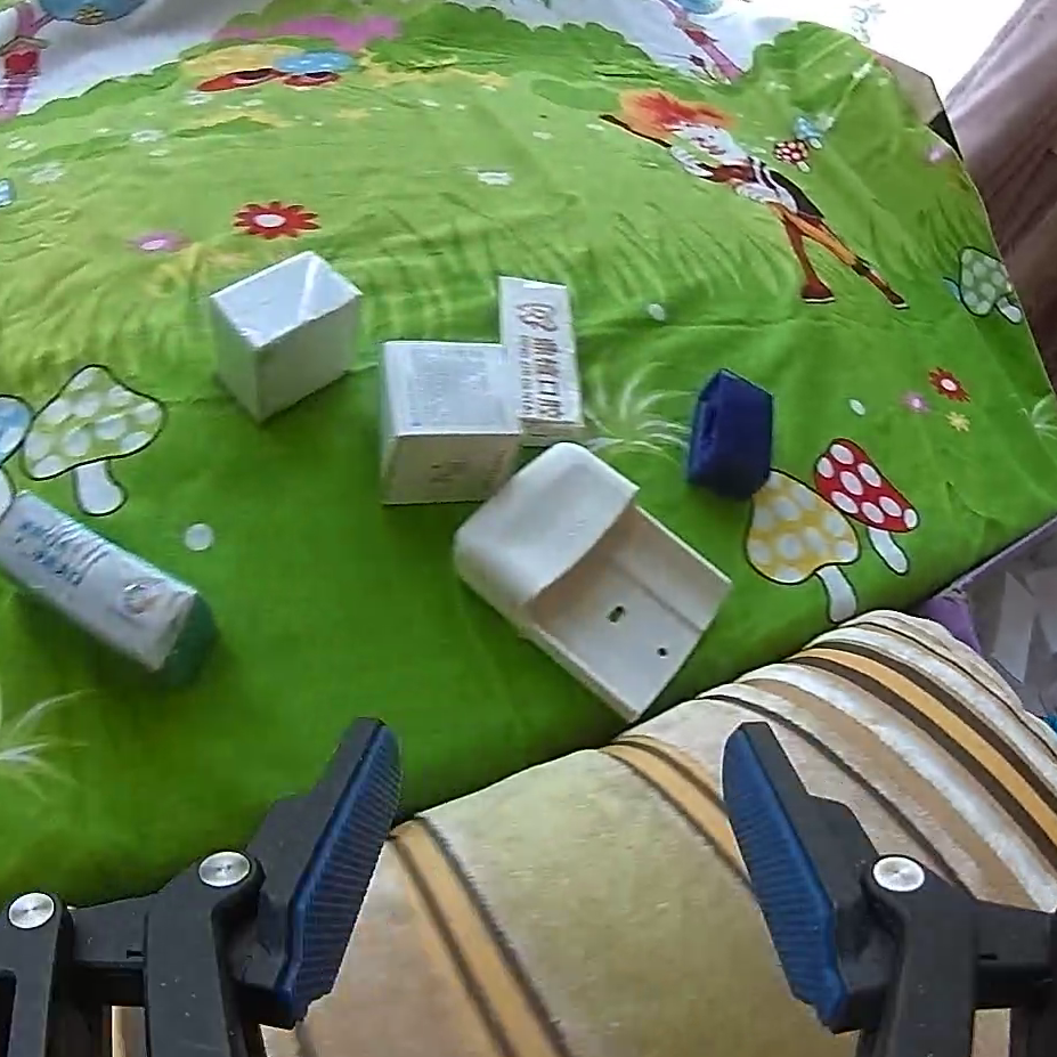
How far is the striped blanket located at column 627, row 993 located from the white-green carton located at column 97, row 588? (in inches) approx. 6 in
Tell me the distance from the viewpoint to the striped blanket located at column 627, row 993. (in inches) approx. 5 in
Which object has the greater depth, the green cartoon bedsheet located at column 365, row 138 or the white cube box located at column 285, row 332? the green cartoon bedsheet
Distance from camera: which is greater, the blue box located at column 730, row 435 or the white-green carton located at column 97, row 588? the blue box
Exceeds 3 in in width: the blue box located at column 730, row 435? no
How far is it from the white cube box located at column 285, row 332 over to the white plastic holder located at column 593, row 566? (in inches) approx. 5 in
